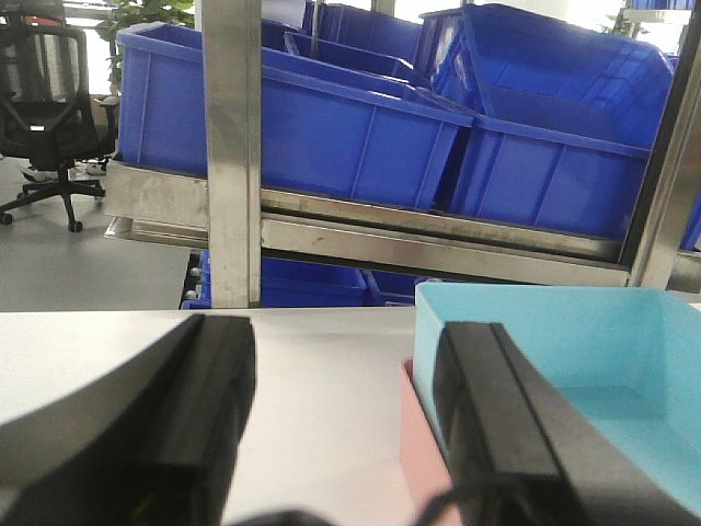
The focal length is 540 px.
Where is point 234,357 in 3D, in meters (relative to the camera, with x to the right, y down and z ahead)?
(-0.019, 0.022, 0.100)

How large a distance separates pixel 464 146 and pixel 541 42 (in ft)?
1.33

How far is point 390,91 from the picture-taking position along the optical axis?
927 mm

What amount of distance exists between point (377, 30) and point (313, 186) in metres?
0.71

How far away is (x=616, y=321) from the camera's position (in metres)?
0.55

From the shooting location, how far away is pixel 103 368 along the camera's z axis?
0.57 m

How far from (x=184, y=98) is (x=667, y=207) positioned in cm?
67.4

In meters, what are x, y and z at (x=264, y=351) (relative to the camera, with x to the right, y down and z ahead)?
(-0.087, 0.131, 0.632)

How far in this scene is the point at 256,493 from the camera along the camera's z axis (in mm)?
451

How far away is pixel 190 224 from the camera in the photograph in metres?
0.70

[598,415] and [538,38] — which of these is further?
[538,38]

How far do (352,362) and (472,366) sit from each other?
54.2cm

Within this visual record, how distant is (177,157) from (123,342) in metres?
0.24

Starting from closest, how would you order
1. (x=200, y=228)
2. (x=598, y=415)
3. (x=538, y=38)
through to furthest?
(x=598, y=415)
(x=200, y=228)
(x=538, y=38)

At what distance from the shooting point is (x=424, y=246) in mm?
747

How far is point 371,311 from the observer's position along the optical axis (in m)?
0.73

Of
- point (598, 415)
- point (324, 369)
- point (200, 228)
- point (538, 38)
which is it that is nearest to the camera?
point (598, 415)

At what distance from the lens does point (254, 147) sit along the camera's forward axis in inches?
25.11

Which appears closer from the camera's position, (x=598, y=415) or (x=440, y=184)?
(x=598, y=415)

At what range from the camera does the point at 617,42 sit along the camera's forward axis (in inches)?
40.49

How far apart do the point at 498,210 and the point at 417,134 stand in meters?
0.18

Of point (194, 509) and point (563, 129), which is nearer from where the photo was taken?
point (194, 509)

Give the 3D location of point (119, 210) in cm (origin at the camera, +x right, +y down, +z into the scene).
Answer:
(-27.4, -3.6, 67.9)
